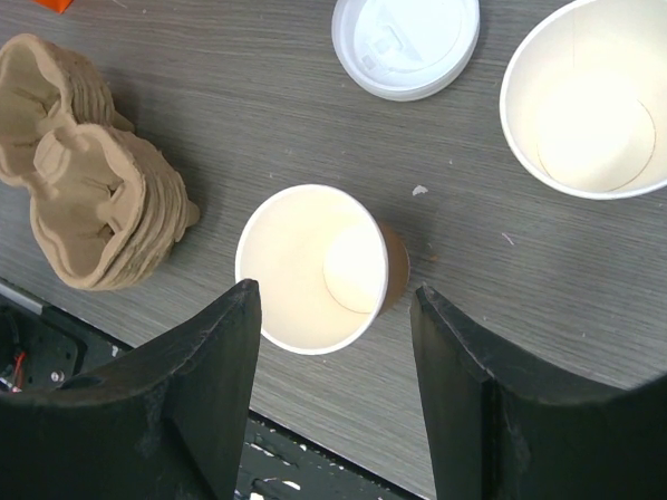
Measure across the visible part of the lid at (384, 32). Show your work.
True size ~ 9.3 cm
Edge pixels: (332, 32), (477, 32)
Size in pixels = 477 - 332 = 145 px
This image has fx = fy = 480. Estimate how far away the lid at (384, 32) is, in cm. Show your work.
Depth = focal length * true size / size in pixels = 480 * 9.3 / 145 = 30.8 cm
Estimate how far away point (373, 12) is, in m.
0.315
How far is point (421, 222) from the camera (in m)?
0.321
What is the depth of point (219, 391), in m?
0.101
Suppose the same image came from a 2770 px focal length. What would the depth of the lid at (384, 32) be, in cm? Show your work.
Depth = focal length * true size / size in pixels = 2770 * 9.3 / 145 = 177.7 cm
